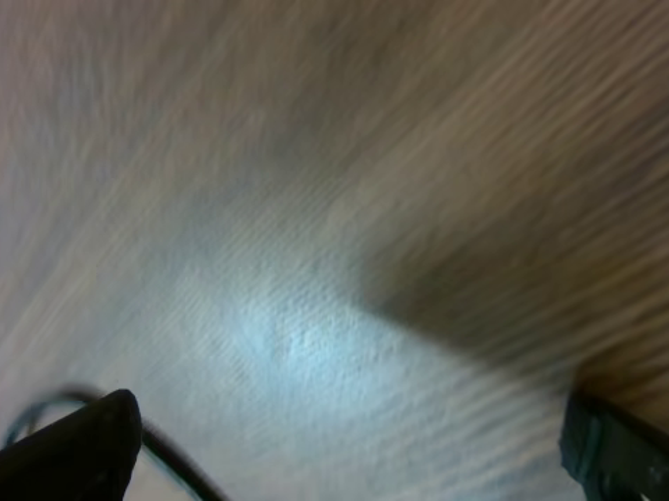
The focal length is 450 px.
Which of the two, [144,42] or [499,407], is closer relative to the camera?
[499,407]

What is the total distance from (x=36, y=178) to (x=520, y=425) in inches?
8.25

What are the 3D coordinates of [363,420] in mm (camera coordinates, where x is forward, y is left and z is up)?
(127, -8, -48)

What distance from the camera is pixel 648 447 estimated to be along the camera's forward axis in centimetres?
6.8

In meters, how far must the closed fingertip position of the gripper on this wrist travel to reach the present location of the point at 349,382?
0.033

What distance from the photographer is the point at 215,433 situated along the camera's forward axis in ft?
0.530

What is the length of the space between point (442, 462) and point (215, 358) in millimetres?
81

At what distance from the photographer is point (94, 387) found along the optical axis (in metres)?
0.201

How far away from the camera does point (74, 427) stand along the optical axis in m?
0.076

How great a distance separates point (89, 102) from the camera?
0.564 feet

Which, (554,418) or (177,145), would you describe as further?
(177,145)

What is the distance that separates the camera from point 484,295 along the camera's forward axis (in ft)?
0.338

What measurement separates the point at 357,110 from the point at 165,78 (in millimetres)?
73

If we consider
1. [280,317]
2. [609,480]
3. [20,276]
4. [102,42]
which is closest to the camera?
[609,480]

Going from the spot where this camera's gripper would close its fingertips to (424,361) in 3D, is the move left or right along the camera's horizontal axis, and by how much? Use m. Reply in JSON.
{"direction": "right", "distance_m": 0.018}

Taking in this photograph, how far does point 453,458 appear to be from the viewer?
0.372 ft

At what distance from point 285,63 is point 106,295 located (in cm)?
12.1

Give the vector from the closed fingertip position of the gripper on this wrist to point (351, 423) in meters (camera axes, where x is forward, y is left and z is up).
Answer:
(0.034, 0.000, -0.015)

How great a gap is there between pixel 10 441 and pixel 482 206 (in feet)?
0.933

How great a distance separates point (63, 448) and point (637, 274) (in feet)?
0.350

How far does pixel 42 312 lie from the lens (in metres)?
0.215

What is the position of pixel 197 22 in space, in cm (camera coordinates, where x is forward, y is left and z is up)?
(13.8, 4.1, 6.9)

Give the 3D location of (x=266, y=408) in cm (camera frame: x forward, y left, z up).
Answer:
(14.6, 2.1, -5.1)

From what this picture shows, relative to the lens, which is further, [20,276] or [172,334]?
[20,276]

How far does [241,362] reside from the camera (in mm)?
149

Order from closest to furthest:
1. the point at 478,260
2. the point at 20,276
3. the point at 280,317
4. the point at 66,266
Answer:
the point at 478,260 → the point at 280,317 → the point at 66,266 → the point at 20,276

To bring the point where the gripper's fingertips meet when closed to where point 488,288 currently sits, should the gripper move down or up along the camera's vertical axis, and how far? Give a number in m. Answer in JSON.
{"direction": "up", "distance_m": 0.026}
